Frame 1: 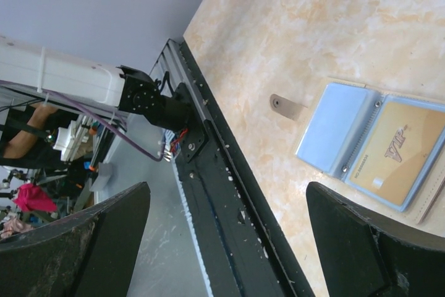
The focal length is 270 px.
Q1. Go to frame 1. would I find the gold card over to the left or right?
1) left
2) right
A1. 2

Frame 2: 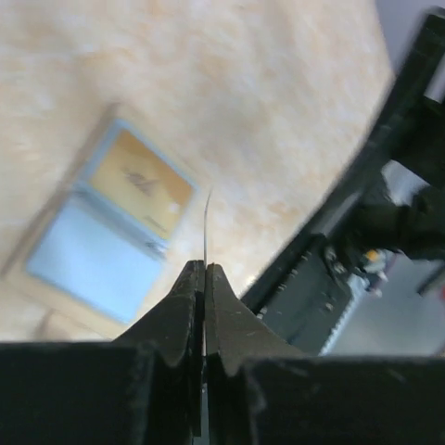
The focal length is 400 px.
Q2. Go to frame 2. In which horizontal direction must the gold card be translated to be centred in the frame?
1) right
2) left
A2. 1

